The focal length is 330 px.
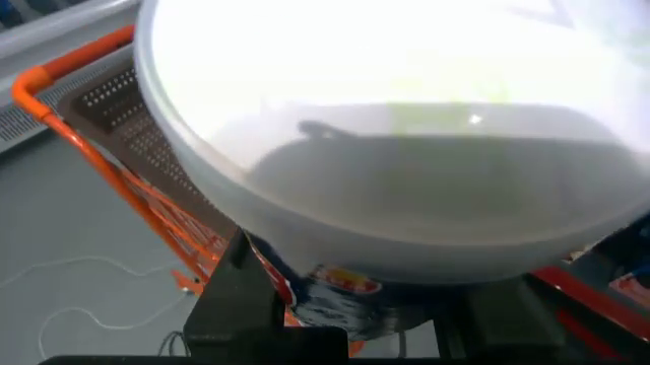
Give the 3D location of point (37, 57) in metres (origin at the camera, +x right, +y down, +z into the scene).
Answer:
(-1.048, -0.471, 1.200)

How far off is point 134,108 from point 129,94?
0.075 feet

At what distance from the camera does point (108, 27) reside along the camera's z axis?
129.9 centimetres

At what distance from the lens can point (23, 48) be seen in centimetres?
116.3

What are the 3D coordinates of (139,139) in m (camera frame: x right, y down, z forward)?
(-0.298, -0.076, 0.532)

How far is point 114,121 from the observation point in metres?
0.524

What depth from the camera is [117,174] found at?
49.2 cm

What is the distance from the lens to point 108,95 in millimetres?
523

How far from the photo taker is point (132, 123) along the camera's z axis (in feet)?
1.769

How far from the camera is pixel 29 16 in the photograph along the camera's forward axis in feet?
3.997

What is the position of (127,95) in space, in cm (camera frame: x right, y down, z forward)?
(-32.0, -14.7, 53.4)

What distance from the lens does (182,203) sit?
1.466 feet

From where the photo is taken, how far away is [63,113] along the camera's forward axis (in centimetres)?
48.5
